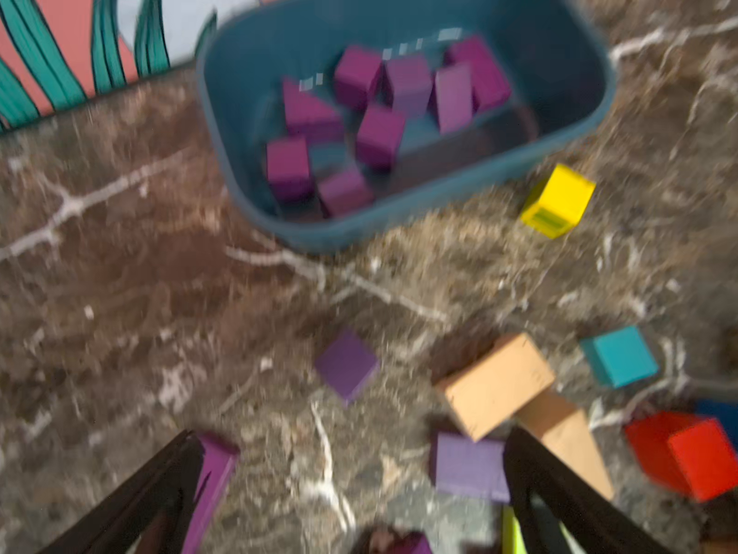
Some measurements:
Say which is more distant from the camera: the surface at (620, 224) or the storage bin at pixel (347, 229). The surface at (620, 224)
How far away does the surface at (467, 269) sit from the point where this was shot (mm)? 231 mm
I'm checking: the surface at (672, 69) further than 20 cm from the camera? Yep
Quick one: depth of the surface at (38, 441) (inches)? 7.6 in
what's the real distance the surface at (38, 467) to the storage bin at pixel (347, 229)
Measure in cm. 24.6 cm
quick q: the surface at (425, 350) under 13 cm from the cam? Nope
